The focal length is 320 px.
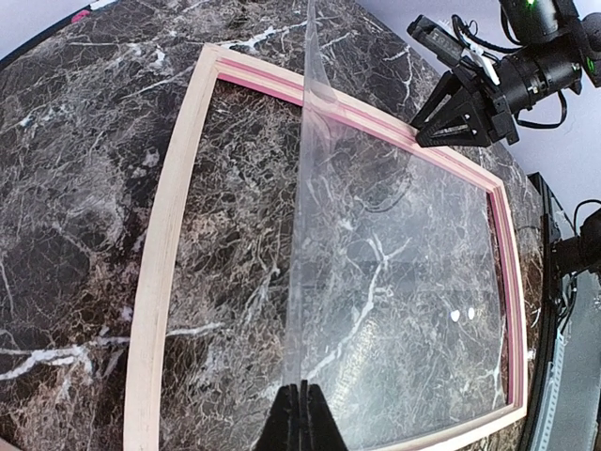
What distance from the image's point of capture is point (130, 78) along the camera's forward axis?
0.734ft

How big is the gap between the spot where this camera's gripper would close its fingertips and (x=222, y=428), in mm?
122

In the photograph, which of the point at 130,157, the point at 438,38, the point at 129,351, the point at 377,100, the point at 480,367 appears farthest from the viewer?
the point at 377,100

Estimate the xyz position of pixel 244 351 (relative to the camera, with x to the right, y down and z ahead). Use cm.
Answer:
(-3.2, 8.2, 20.0)

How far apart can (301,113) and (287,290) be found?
16.4 cm

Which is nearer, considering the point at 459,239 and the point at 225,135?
the point at 225,135

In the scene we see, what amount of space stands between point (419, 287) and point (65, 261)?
0.289 meters

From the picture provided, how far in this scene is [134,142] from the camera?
0.692ft

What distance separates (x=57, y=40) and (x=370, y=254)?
1.127 feet

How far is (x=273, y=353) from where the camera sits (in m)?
0.208

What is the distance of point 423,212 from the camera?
320mm

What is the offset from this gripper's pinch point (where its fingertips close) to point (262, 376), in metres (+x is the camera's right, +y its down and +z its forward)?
(-0.023, 0.046, 0.107)

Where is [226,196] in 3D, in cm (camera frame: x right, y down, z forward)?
(-4.8, -2.2, 23.1)

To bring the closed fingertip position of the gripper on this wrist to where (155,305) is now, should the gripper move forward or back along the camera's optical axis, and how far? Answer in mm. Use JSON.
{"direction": "forward", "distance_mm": 80}

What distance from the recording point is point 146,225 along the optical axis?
7.78 inches

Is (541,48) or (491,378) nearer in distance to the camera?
(541,48)

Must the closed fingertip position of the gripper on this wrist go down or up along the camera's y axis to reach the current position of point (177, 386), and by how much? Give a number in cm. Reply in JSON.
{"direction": "down", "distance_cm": 4.4}

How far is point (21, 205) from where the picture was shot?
0.161 meters

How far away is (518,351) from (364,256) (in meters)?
0.270

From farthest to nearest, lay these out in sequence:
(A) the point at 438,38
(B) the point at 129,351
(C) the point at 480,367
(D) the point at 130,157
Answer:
(C) the point at 480,367
(A) the point at 438,38
(D) the point at 130,157
(B) the point at 129,351

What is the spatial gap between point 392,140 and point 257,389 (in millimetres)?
273

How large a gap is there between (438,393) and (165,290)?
257 millimetres

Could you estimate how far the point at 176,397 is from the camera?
17.1 cm

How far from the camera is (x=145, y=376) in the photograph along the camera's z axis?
153 millimetres

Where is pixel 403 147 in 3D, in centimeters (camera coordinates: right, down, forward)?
(12.2, -8.7, 33.6)

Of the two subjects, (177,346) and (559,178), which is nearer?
(177,346)

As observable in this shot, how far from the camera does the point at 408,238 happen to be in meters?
0.298
